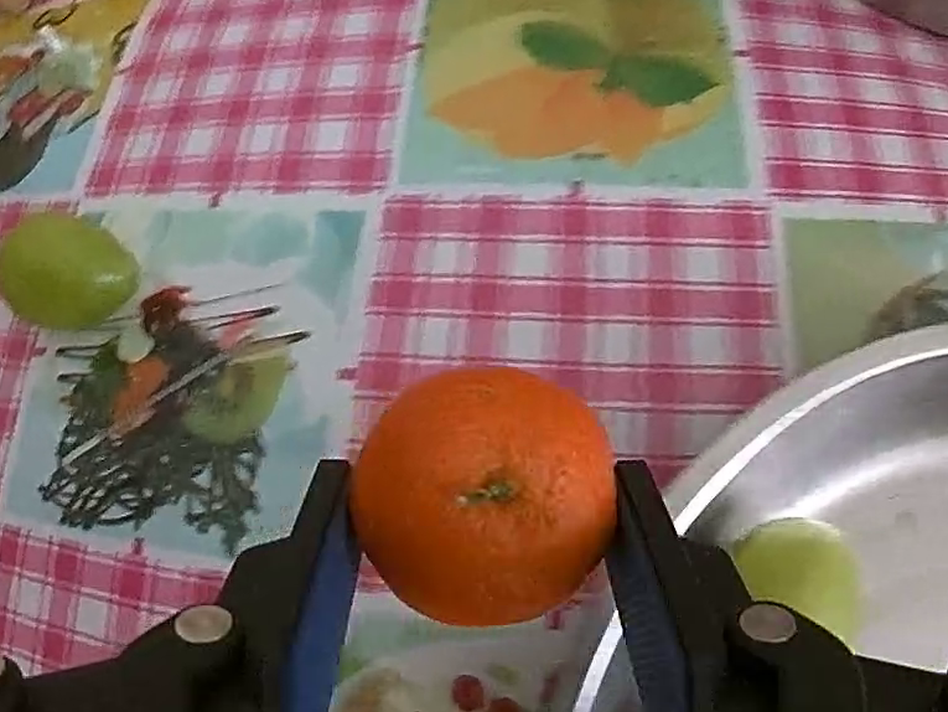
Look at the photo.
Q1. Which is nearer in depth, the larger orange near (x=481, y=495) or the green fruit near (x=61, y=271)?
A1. Looking at the larger orange near (x=481, y=495) and the green fruit near (x=61, y=271), the camera sits closer to the larger orange.

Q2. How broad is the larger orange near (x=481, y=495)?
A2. Measured across, the larger orange near (x=481, y=495) comes to 37 millimetres.

